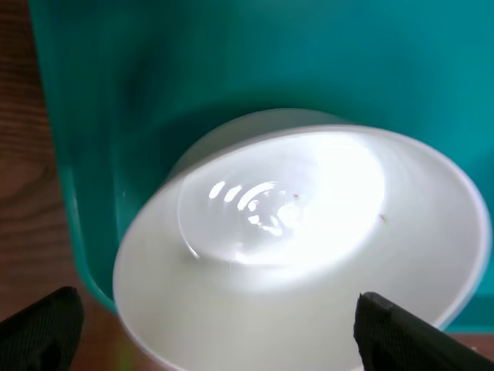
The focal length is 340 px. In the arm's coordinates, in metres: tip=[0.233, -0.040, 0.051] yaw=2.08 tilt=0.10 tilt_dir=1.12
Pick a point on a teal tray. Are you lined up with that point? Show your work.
Teal tray: pixel (423, 68)
Spot straight below the gripper: (211, 207)
Gap right in the picture ≈ 0.077 m
Gap up in the picture ≈ 0.054 m
Picture right, in the arm's axes = (cos(yaw), sin(yaw)) = (cos(2.08), sin(2.08)) = (-0.487, 0.873)
Picture up, in the arm's axes = (-sin(yaw), cos(yaw)) = (-0.873, -0.487)
Move = gap right * picture right + gap up * picture up = 0.077 * (-0.487, 0.873) + 0.054 * (-0.873, -0.487) = (-0.085, 0.041) m
New position = tip + move = (0.233, -0.040) + (-0.085, 0.041) = (0.148, 0.001) m
Length of the move = sqrt((-0.085)^2 + 0.041^2) = 0.094 m
Lined up (within 0.02 m)? 0.094 >= 0.02, so no
